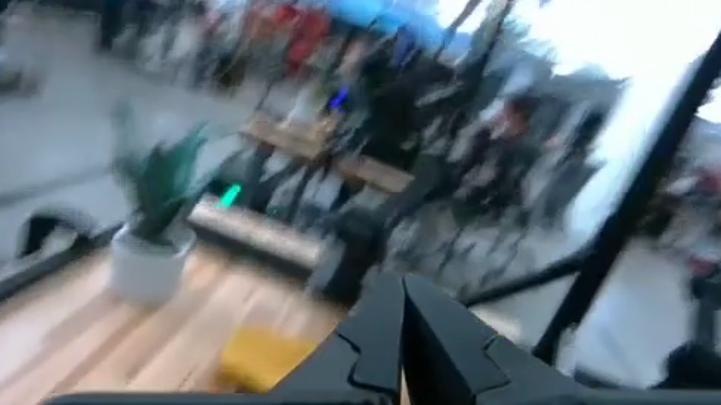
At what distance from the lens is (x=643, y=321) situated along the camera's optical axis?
12.868 feet

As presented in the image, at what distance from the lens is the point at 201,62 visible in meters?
5.24

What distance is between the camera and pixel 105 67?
5192mm

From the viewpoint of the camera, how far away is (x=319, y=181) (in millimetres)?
2502

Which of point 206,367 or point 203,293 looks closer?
point 206,367

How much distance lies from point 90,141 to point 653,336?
4.53 m

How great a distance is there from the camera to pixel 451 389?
0.07m

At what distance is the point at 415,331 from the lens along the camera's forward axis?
0.280 feet

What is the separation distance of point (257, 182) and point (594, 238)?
1565mm

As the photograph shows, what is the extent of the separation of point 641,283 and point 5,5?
6521mm

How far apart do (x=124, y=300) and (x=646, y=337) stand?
4004 millimetres

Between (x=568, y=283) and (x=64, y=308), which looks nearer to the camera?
(x=64, y=308)

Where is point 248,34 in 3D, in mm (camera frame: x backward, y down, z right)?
(-5016, -1739, -1159)

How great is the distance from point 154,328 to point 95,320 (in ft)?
0.22

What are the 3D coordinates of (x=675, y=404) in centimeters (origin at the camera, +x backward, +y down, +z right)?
(-3.4, 1.5, 2.3)

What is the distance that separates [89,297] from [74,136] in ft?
11.24

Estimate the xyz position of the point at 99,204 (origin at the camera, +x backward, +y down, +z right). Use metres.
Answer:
(-2.781, 0.014, -1.516)

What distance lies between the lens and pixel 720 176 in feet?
14.88

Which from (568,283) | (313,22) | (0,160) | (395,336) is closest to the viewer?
(395,336)

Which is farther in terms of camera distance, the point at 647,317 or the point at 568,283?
the point at 647,317

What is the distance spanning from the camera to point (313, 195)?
2484 mm

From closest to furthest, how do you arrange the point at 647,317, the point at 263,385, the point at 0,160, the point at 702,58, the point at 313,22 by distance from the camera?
the point at 263,385 → the point at 702,58 → the point at 0,160 → the point at 647,317 → the point at 313,22

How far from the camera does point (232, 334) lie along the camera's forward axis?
63.4 centimetres
